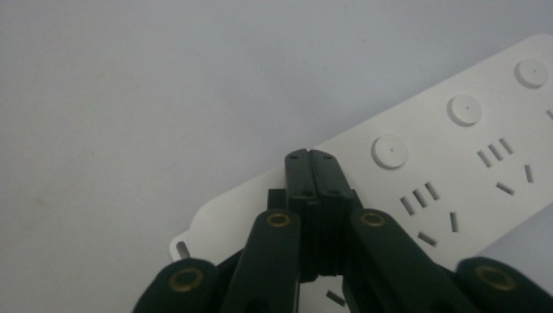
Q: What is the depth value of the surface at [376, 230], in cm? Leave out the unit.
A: 6.6
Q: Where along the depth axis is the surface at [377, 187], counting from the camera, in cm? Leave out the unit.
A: 11.1
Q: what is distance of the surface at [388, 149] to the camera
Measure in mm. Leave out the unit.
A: 115
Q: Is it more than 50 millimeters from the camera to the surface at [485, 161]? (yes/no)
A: Yes
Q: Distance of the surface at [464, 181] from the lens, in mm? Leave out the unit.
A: 115
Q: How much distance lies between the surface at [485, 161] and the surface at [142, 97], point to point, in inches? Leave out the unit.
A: 6.5
